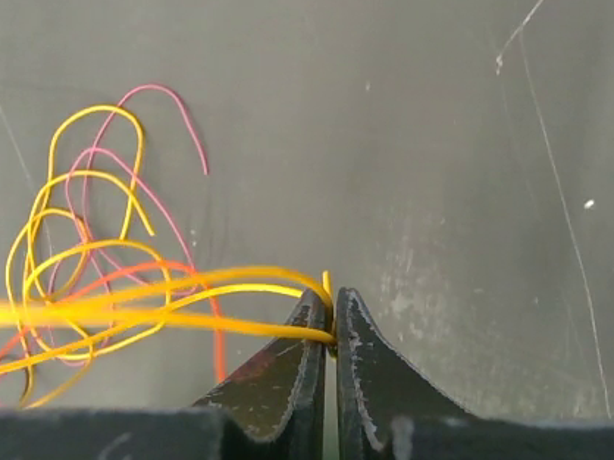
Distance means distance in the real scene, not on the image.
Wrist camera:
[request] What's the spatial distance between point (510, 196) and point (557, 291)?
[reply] 3.3 centimetres.
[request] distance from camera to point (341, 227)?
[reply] 21.8 centimetres.
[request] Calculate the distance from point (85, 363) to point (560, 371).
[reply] 24.2 centimetres.
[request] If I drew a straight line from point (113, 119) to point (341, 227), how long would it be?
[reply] 14.3 centimetres.
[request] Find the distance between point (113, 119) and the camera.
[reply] 29.3 centimetres.
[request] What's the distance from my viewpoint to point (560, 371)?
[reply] 17.4 centimetres.
